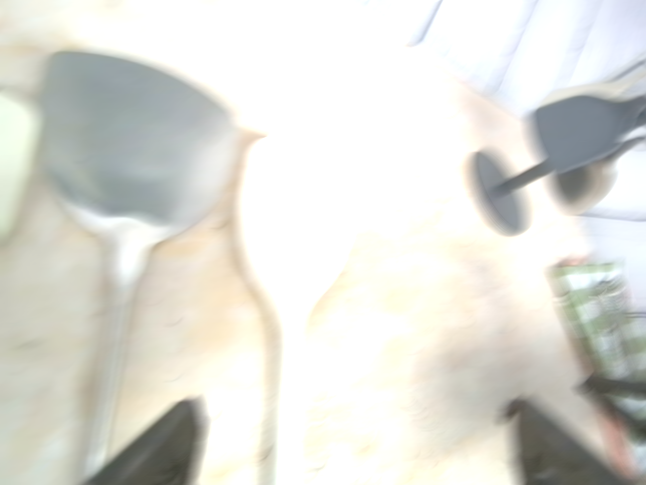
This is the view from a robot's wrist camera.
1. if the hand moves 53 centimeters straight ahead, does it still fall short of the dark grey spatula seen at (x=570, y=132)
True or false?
False.
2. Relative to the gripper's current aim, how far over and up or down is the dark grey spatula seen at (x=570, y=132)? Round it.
The horizontal and vertical correction to target the dark grey spatula seen at (x=570, y=132) is 26 centimeters right and 1 centimeter up.
